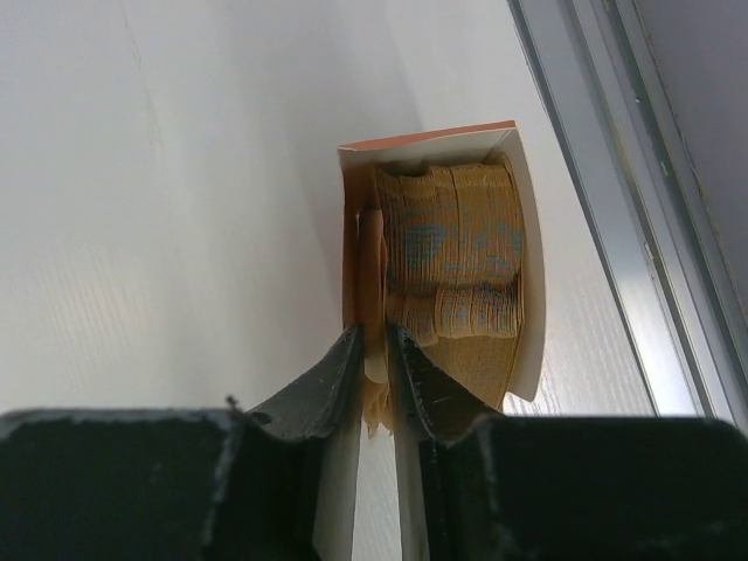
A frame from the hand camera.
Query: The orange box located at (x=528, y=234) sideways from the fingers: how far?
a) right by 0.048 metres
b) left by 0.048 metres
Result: a)
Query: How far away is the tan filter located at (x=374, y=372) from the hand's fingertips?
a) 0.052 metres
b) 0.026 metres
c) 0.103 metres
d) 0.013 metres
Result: d)
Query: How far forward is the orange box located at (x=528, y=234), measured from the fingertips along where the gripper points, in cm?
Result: 2.0 centimetres
